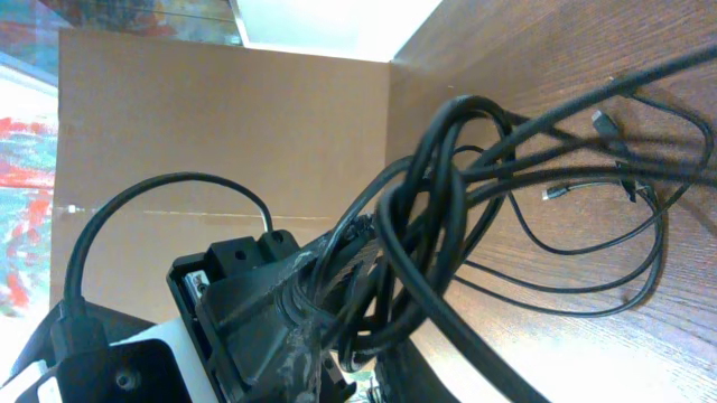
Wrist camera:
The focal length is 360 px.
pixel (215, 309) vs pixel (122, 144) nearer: pixel (215, 309)
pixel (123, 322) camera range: 20.2 cm
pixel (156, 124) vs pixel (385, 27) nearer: pixel (385, 27)
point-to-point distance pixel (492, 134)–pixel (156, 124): 73.7 cm
